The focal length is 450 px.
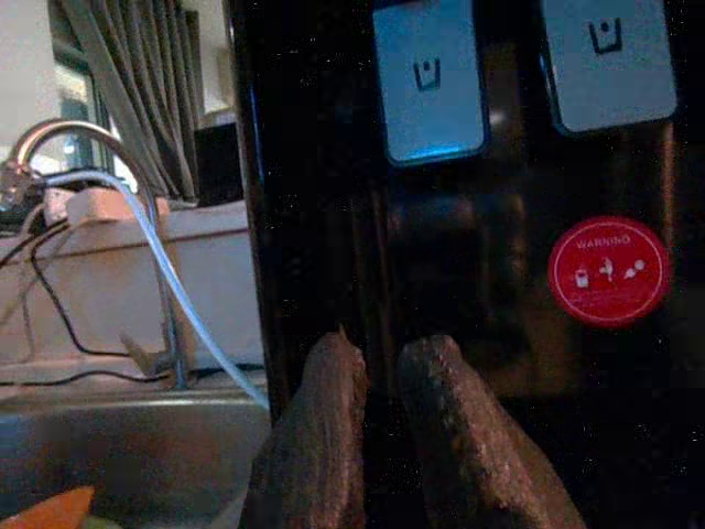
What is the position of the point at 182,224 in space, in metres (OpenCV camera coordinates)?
(-0.219, -0.054, 0.565)

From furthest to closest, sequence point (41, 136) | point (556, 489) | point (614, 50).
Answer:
point (41, 136), point (614, 50), point (556, 489)

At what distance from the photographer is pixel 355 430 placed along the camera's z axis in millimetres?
70

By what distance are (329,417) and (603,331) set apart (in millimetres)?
124

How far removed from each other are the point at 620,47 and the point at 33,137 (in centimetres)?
47.4

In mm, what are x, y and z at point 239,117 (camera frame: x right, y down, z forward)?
(-43, -56, 166)

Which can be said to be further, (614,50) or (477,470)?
(614,50)

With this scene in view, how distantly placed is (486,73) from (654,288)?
9.3 cm

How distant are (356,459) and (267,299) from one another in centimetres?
10.6

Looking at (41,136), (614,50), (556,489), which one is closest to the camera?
(556,489)

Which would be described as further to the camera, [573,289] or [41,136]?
[41,136]

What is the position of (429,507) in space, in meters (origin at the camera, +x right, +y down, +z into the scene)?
(0.012, 0.038, 0.070)

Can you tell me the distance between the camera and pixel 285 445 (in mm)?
67

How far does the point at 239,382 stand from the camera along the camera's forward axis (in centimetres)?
27.4

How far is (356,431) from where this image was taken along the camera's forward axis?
0.232 ft

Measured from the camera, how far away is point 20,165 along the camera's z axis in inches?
15.45

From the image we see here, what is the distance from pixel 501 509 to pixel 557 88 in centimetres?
13.9

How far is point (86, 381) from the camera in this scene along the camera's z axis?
63.1 cm

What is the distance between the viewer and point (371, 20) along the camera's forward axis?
0.160 metres

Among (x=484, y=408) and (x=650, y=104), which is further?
(x=650, y=104)

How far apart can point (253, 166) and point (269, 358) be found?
72 mm

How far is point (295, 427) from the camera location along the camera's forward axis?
70 millimetres

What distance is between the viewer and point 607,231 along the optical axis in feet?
0.499
